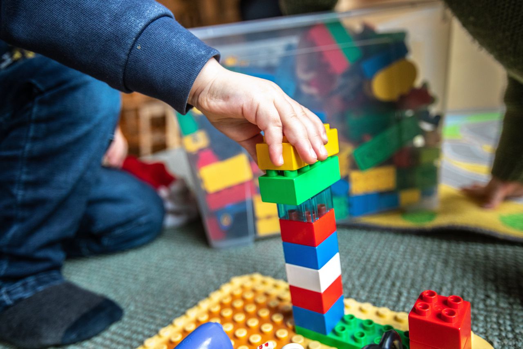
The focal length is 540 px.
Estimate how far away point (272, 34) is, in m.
0.644
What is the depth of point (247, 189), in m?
0.687
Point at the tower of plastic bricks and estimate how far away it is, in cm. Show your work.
Position in the image: (308, 233)
Edge pixels: (284, 138), (322, 333)
Apparent size = √((322 − 284)² + (333 − 138)²) = 199 px
Actual size ≈ 15.7 cm
Distance from the camera = focal length × actual size ÷ apparent size = 540 × 15.7 ÷ 199 = 42.6 cm
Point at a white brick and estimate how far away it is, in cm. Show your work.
Position in the image: (314, 275)
Edge pixels: (287, 279), (341, 271)
Apparent size = √((341 − 287)² + (279 − 271)²) = 55 px
Actual size ≈ 4.4 cm
Distance from the camera = focal length × actual size ÷ apparent size = 540 × 4.4 ÷ 55 = 43.2 cm
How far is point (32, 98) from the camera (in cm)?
59.5
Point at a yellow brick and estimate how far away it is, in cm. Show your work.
Position in the image: (293, 153)
Edge pixels: (258, 162), (336, 141)
Apparent size = √((336 − 258)² + (162 − 141)²) = 81 px
Actual size ≈ 6.1 cm
Distance from the camera = focal length × actual size ÷ apparent size = 540 × 6.1 ÷ 81 = 40.7 cm
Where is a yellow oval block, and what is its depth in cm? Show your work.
Position in the image: (394, 80)
Edge pixels: (374, 95), (414, 65)
Apparent size = √((414 − 374)² + (95 − 65)²) = 50 px
Actual size ≈ 6.4 cm
Distance from the camera = focal length × actual size ÷ apparent size = 540 × 6.4 ÷ 50 = 69.1 cm
